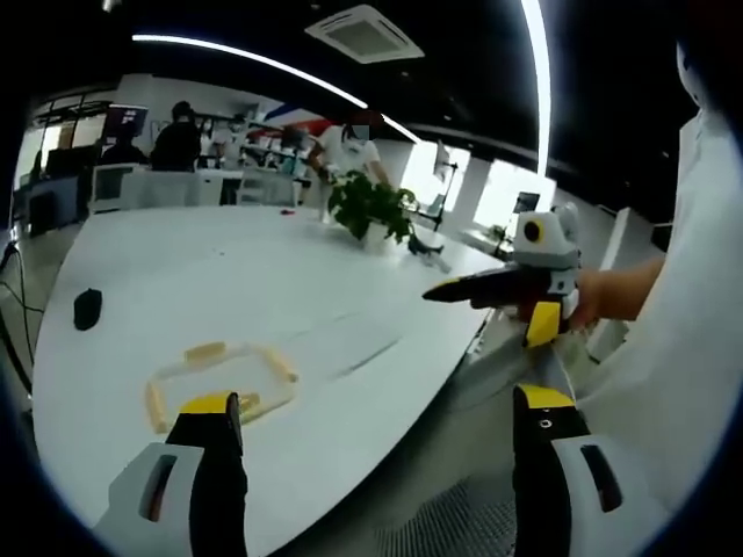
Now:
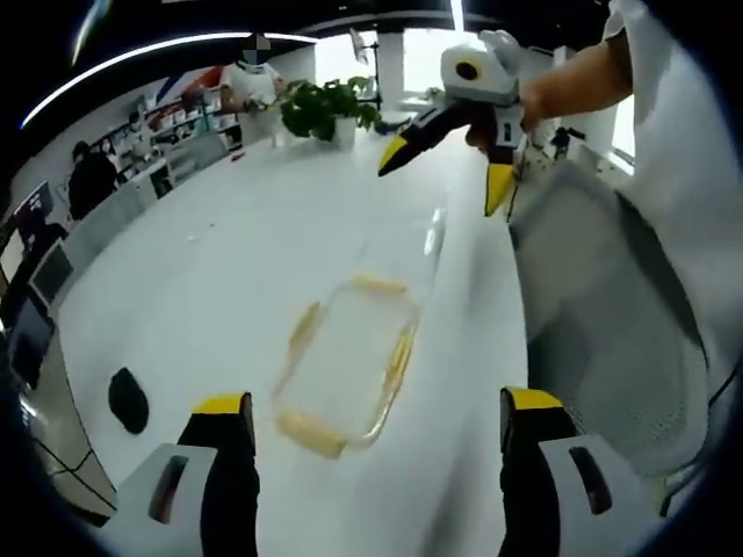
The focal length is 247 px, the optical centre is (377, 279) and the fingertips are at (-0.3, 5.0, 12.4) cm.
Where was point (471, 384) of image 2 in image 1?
[277, 475]
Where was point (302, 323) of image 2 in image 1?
[203, 348]
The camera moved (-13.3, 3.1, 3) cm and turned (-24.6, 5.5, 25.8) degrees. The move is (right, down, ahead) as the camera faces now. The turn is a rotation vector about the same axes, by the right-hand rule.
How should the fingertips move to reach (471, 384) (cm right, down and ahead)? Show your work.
Match in image 1: (277, 475)
Lens distortion: too large to triangulate
Depth by eye ~ 21.2 cm
Right of the camera ~ 9.2 cm
Down from the camera ~ 10.2 cm
From the fingertips = (right, down, depth) - fingertips = (9.2, 10.2, 21.2) - (-0.3, 5.0, 12.4) = (9.5, 5.2, 8.8) cm
Would closing now pinch that exact spot? no
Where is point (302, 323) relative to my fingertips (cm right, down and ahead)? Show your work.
Match in image 1: (203, 348)
Lens distortion: too large to triangulate
Depth by eye ~ 23.4 cm
Right of the camera ~ -7.5 cm
Down from the camera ~ 4.3 cm
From the fingertips = (right, down, depth) - fingertips = (-7.5, 4.3, 23.4) - (-0.3, 5.0, 12.4) = (-7.2, -0.7, 11.0) cm
Would closing now pinch that exact spot? no
